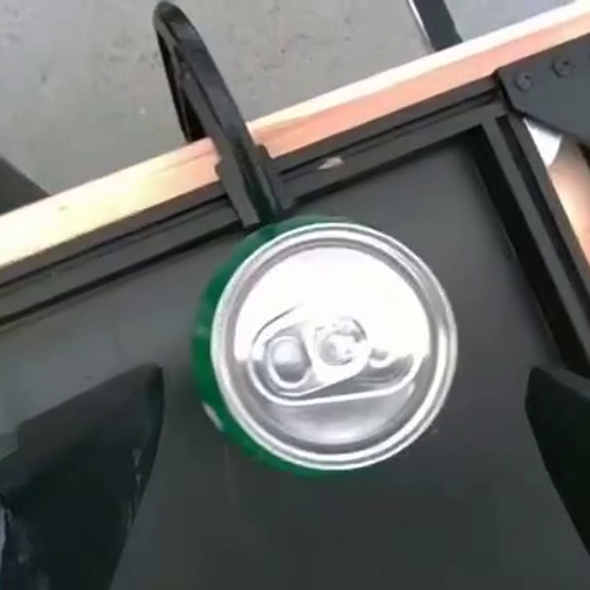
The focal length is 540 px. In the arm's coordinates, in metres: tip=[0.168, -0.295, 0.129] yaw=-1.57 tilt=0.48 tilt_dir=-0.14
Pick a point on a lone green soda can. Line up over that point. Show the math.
Lone green soda can: at (328, 348)
Spot straight below the gripper: (340, 388)
Offset right in the picture: about -0.002 m
Offset up in the picture: about 0.009 m
Picture right, in the arm's axes = (cos(yaw), sin(yaw)) = (cos(-1.57), sin(-1.57)) = (0.001, -1.000)
Picture up, in the arm's axes = (-sin(yaw), cos(yaw)) = (1.000, 0.001)
Move = offset right * picture right + offset up * picture up = -0.002 * (0.001, -1.000) + 0.009 * (1.000, 0.001) = (0.009, 0.002) m
Goal = tip + move = (0.168, -0.295) + (0.009, 0.002) = (0.177, -0.293) m
Distance to move = sqrt(0.009^2 + 0.002^2) = 0.009 m
Lined up already (within 0.02 m)? 0.009 < 0.02, so yes
